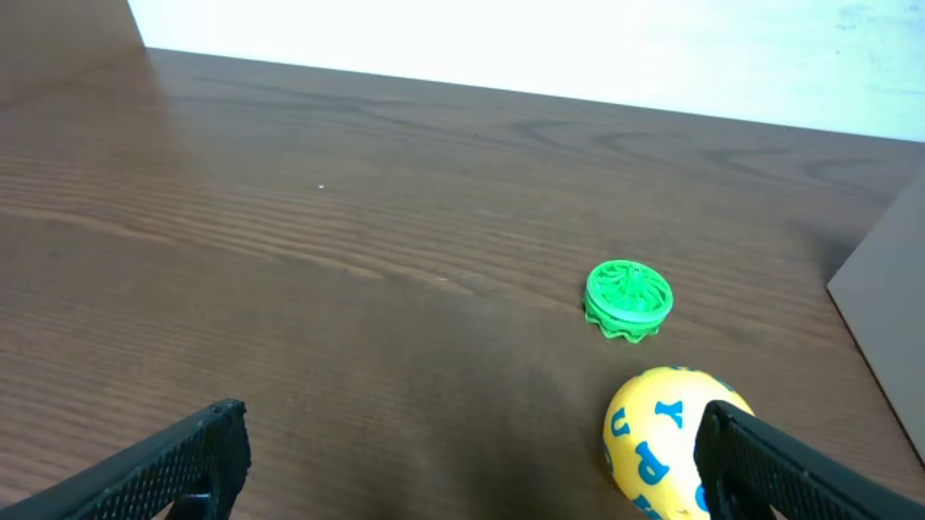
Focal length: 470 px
I need to center on the ball @ column 659, row 402. Shift left or right?
Answer: Right
Given the gripper's current pointing direction, how far ahead of the fingertips is the ball @ column 659, row 402?
Answer: 3 inches
